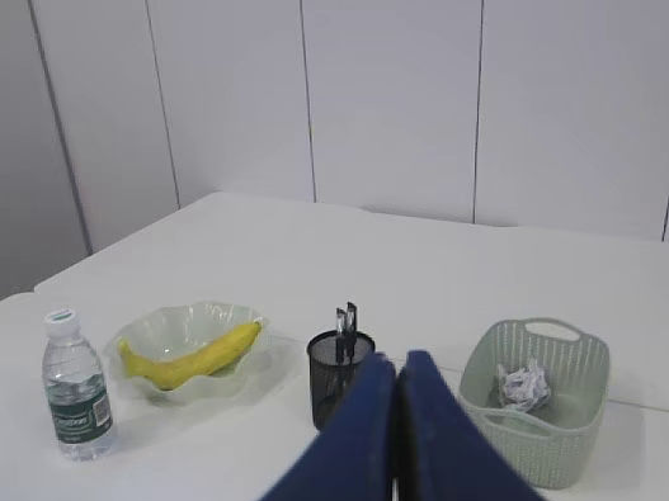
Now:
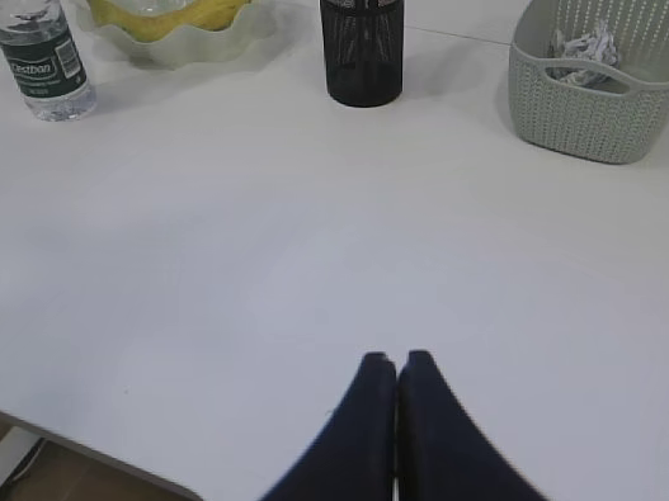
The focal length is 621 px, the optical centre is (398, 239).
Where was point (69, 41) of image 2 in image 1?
[104, 396]
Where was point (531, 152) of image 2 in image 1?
hidden
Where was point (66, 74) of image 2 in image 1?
[98, 423]
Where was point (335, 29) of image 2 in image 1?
[321, 380]
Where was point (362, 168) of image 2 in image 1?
hidden
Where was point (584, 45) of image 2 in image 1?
[520, 380]
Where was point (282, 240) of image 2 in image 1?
out of view
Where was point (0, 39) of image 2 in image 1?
[51, 400]
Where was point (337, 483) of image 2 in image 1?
on the gripper
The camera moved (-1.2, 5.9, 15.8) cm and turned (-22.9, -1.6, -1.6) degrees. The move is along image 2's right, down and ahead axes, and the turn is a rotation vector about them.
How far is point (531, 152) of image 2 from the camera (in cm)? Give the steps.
Same point in image 1: hidden, so can't triangulate
Depth ≈ 57.0 cm
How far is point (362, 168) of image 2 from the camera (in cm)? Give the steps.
Same point in image 1: hidden, so can't triangulate
Depth ≈ 55.2 cm
